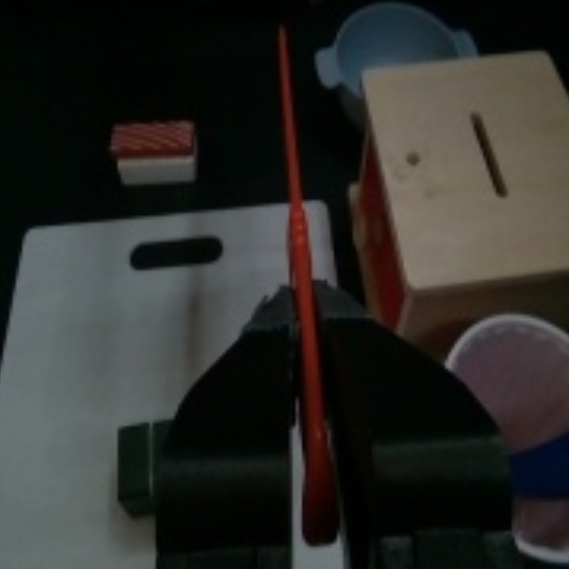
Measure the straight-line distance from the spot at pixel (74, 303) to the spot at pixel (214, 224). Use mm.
About 128 millimetres.
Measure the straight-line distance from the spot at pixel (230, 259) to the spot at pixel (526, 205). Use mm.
About 232 millimetres.
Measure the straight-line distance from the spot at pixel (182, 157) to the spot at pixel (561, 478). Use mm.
About 344 millimetres.
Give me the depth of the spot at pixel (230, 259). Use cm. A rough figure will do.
About 43 centimetres.
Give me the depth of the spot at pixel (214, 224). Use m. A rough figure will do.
About 0.44 metres.
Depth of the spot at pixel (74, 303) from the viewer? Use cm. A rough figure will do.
About 41 centimetres.
